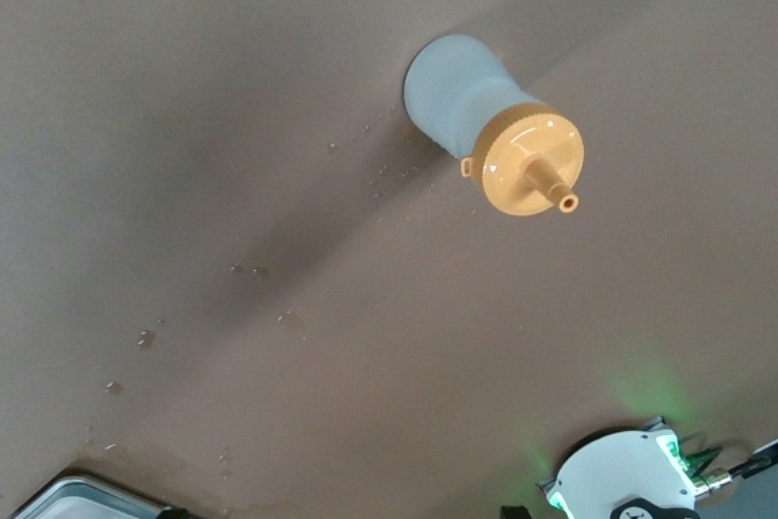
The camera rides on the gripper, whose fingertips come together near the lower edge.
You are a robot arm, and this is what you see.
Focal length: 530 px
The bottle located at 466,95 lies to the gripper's right.
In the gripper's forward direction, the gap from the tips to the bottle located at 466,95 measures fifteen centimetres.
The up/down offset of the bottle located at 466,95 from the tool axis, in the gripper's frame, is seventeen centimetres up.
